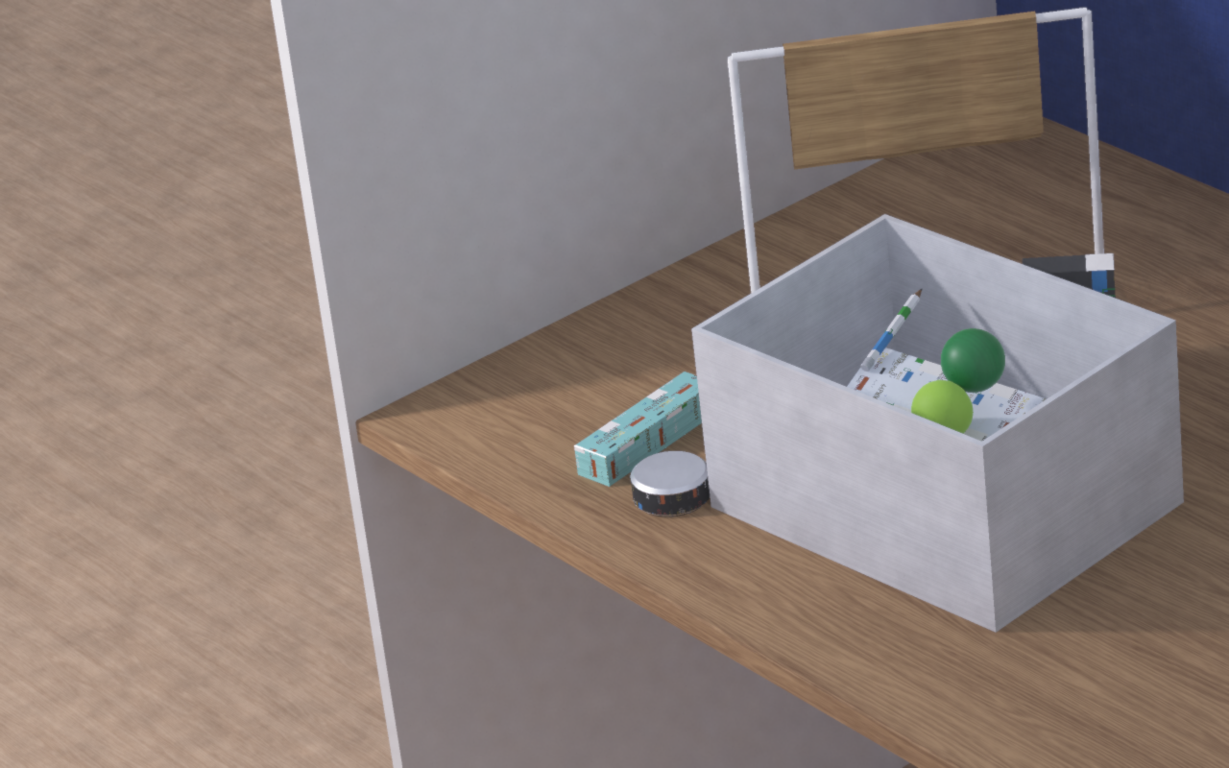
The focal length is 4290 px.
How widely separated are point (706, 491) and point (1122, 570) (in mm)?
467

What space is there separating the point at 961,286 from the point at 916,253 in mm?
66

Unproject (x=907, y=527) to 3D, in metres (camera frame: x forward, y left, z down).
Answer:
(4.341, -0.297, 0.145)

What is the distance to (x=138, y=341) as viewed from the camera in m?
6.84

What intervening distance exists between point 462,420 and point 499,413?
0.140ft

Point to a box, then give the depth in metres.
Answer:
[640, 431], 4.646 metres

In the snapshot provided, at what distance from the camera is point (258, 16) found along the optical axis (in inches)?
308.83

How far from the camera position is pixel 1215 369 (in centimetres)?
470.7

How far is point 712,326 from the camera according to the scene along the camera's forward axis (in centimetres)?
447.3

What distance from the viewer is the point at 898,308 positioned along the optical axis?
183.96 inches

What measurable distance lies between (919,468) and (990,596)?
0.15 metres

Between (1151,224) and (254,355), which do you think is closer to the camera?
(1151,224)

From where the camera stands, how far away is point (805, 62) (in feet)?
15.17

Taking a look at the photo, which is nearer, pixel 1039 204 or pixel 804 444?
pixel 804 444

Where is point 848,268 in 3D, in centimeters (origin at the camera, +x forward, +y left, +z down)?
(460.3, -25.1, -12.4)

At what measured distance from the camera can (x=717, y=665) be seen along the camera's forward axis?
5.33m

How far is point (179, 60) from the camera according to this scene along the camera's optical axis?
7718 millimetres

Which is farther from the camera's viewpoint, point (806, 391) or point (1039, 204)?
point (1039, 204)

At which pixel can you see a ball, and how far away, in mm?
(973, 360), 4392 mm
